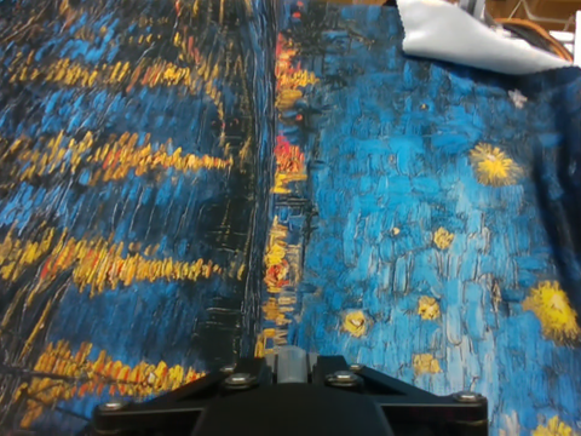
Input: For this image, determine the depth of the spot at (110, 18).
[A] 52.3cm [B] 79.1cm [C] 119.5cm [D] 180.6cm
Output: B
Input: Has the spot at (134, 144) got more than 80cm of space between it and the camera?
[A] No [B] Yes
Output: A
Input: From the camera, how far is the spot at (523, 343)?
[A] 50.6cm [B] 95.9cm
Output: A
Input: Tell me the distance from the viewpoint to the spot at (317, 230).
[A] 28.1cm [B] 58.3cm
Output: B
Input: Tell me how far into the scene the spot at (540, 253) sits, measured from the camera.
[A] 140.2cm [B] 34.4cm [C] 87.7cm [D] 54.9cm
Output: D
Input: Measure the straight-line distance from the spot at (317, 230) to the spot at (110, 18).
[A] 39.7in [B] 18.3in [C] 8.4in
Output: B
